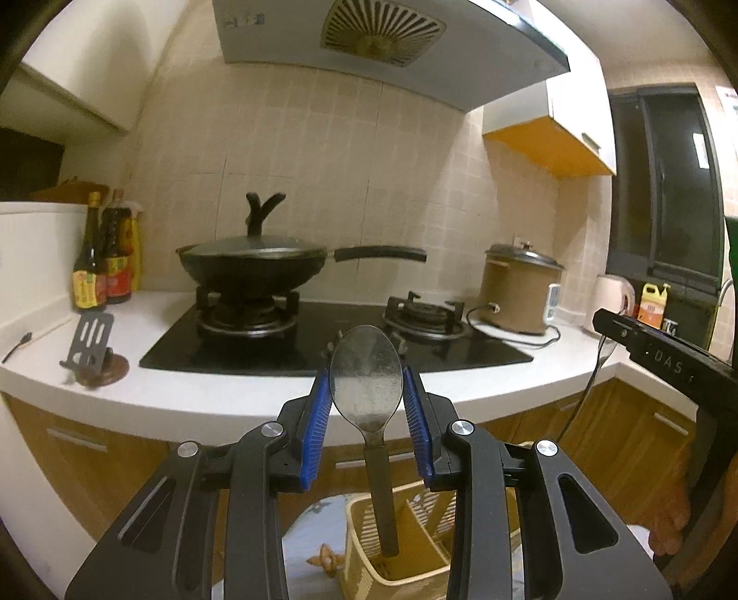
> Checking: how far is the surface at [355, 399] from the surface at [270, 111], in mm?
Approx. 893 mm.
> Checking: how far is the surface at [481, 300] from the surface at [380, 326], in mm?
Approx. 394 mm.
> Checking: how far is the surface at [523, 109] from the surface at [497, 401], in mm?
Approx. 926 mm.
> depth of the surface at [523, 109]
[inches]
Approx. 27.0 in.
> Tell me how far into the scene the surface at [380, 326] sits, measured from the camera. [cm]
Approx. 63.7 cm.
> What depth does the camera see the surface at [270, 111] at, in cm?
Approx. 67.5 cm.
